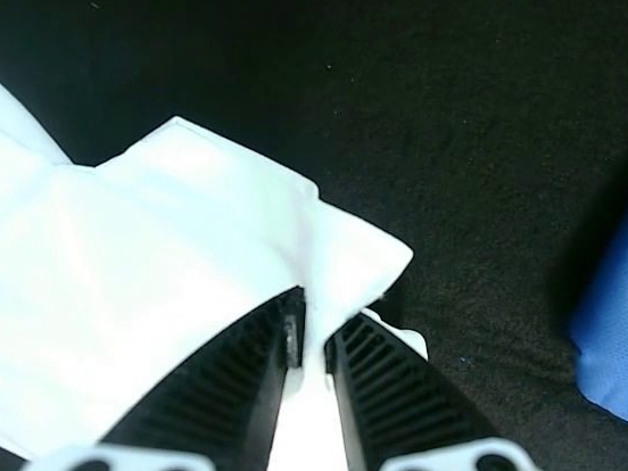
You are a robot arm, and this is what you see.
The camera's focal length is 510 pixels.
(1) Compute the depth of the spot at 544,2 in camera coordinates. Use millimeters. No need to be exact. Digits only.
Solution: 170
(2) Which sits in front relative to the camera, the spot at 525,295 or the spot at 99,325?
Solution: spot at 99,325
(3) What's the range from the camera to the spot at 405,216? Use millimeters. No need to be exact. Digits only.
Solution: 192
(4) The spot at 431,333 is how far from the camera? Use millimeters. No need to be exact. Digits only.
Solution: 204
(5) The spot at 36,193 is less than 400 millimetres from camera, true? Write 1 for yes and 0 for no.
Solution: 1
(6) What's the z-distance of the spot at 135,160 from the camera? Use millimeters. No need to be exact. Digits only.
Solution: 163
